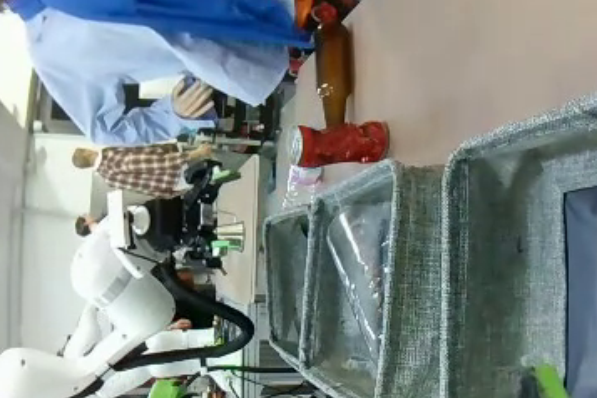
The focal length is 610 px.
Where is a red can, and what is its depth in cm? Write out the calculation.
Position in the image: (346, 142)
Opposite edges: (291, 147), (388, 142)
Apparent span = √((388 - 291)² + (147 - 142)²) = 97 px
Actual span ≈ 12.2 cm
Distance from the camera = focal length · actual span / apparent span = 610 · 12.2 / 97 = 76.7 cm
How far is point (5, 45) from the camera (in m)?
4.864
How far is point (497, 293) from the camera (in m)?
0.432
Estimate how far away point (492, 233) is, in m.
0.430
